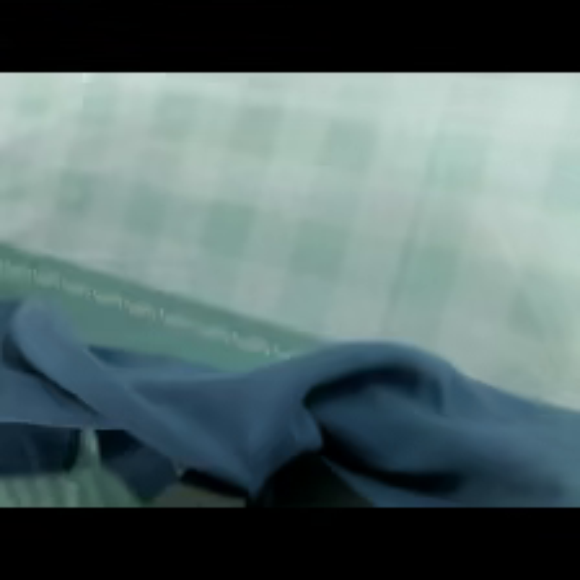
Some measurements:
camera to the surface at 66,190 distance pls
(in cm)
53.9
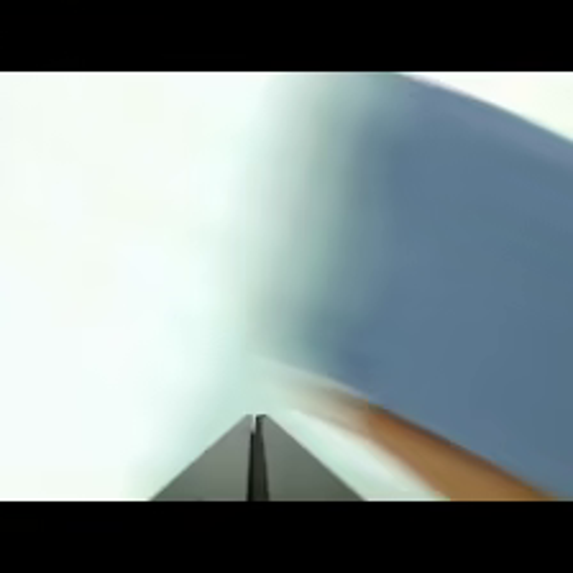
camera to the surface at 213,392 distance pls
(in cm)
49.1
